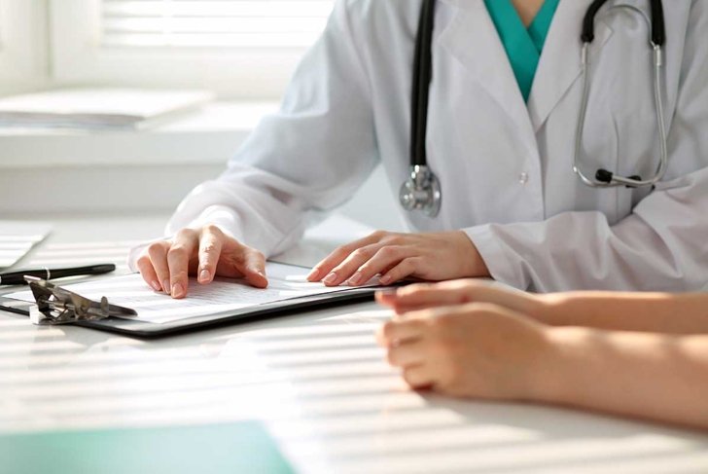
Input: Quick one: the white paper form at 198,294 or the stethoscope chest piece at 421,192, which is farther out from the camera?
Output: Farther: the stethoscope chest piece
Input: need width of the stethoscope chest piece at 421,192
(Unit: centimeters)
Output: roughly 4.3 centimeters
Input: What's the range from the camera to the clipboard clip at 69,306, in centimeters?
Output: Approximately 137.5 centimeters.
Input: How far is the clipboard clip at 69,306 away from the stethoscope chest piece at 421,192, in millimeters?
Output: Looks like 489 millimeters.
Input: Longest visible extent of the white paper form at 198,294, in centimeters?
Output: I'd say 28.7 centimeters.
